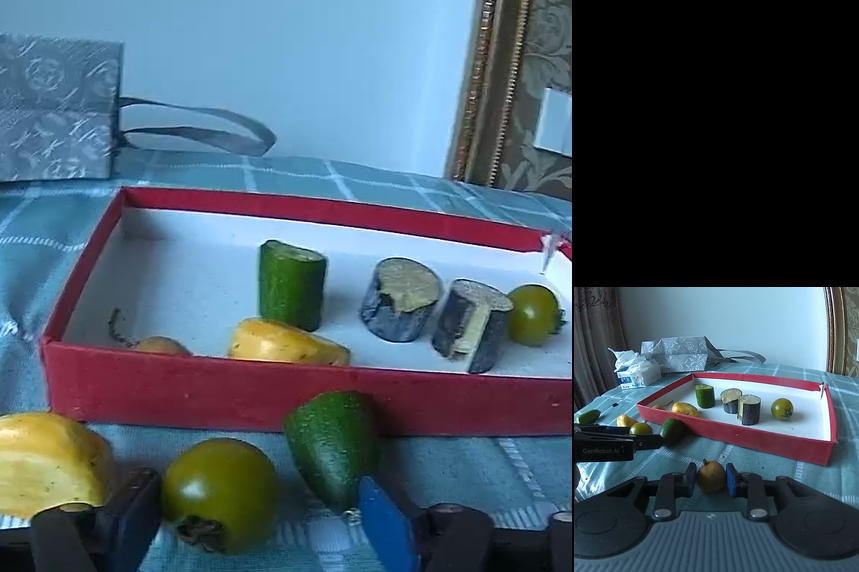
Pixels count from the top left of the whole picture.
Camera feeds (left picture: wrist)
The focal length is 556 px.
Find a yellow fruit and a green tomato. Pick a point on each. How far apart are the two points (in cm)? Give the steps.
Yellow fruit: pixel (287, 344), depth ≈ 20.9 cm
Green tomato: pixel (220, 496), depth ≈ 13.8 cm
Gap across the image ≈ 4.4 cm
Depth gap = 20.9 - 13.8 = 7.1 cm
Straight-line distance = sqrt(gap across the image^2 + depth gap^2) = sqrt(4.4^2 + 7.1^2) = 8.4 cm
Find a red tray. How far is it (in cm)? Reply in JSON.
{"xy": [490, 405], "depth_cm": 20.4}
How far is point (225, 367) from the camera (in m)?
0.186
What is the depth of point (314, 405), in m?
0.185
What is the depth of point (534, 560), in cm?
8.7
